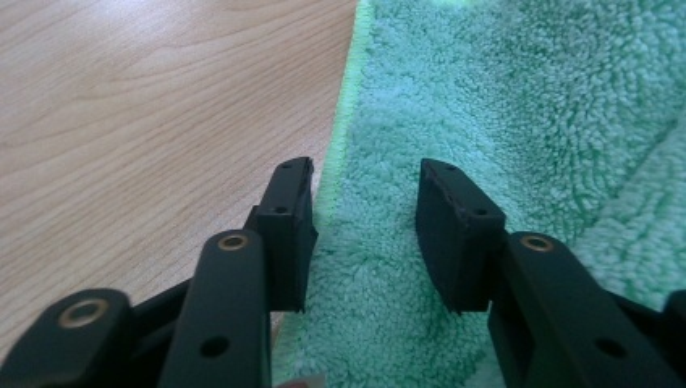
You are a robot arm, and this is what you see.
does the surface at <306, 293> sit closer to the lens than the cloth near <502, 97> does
Yes.

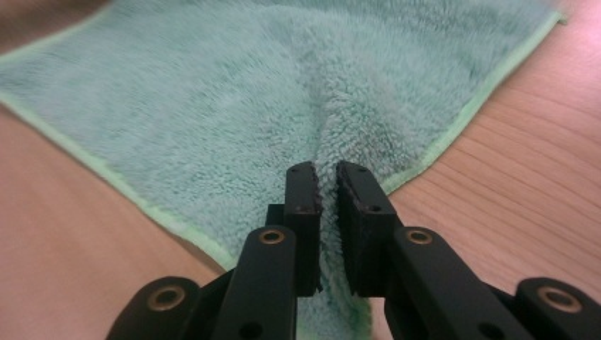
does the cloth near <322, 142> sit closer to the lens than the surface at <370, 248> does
No.

